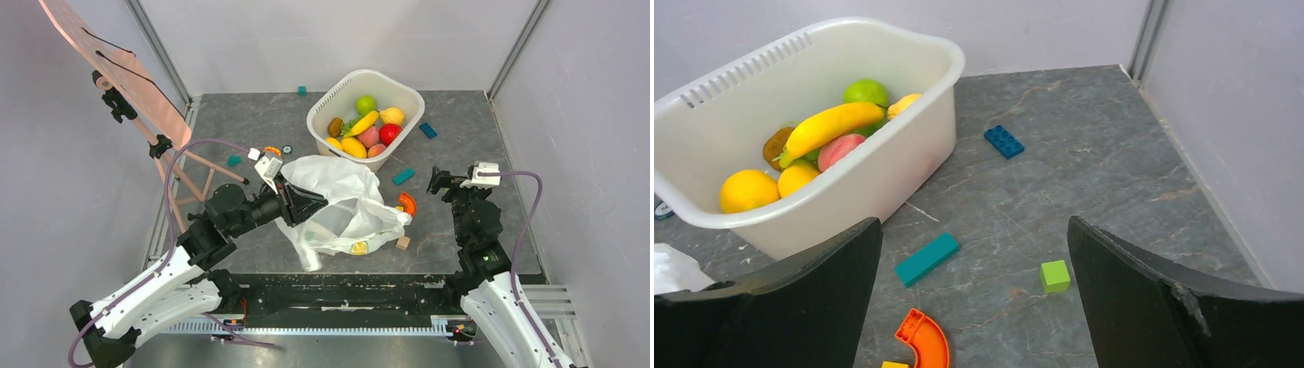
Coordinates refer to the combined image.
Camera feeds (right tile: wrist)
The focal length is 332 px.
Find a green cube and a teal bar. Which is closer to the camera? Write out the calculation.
Green cube: at (1055, 274), depth ~ 34.3 cm
Teal bar: at (925, 258), depth ~ 37.8 cm
Compare the depths: 34.3 < 37.8
Answer: green cube
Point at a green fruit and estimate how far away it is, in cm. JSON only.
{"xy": [864, 92], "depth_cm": 51.8}
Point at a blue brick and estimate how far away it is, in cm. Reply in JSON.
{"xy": [1004, 142], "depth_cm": 49.9}
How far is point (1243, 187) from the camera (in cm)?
40.2
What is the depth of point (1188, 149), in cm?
50.8
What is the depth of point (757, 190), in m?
0.32
